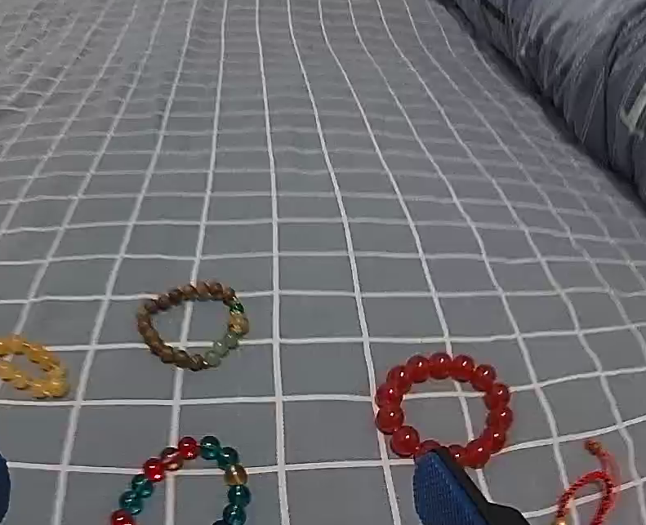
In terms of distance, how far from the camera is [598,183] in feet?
1.614

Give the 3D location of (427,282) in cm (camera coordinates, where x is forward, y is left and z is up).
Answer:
(32.1, -6.8, -1.2)

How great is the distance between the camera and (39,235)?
30.9 cm

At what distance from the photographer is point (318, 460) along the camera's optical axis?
0.217m

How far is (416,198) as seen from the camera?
397 mm

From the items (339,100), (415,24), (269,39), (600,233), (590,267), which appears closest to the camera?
(590,267)

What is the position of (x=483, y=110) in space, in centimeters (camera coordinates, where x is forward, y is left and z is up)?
(57.2, -19.9, 18.4)

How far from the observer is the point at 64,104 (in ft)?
1.544

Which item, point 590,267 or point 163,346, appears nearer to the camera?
point 163,346

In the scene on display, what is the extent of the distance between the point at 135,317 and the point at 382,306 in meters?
0.144

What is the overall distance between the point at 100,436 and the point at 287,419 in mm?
90

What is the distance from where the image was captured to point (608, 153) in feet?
1.700

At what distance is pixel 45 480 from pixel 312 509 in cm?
12.1

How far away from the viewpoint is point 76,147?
0.405 meters

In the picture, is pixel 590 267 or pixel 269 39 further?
pixel 269 39

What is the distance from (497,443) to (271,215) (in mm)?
216

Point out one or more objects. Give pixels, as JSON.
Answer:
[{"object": "red bracelet", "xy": [442, 407]}, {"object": "multicolour bracelet", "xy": [179, 509]}, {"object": "red cord charm", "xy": [581, 505]}]

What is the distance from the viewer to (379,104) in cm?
53.6
